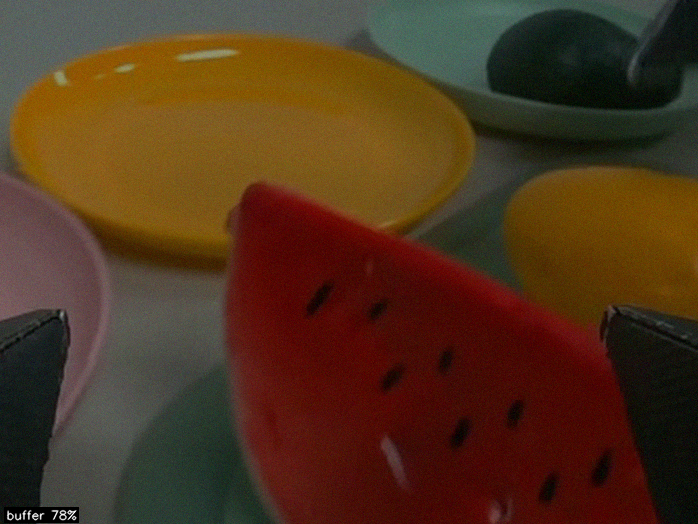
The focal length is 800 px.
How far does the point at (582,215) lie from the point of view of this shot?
23.3 cm.
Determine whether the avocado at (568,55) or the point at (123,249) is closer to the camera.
The point at (123,249).
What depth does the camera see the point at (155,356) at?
22.9 cm.
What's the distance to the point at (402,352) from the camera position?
15.2 cm.
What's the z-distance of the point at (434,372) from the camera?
15.0 cm.
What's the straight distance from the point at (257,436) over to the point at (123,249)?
12.7 cm.
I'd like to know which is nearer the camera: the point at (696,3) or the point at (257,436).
The point at (257,436).
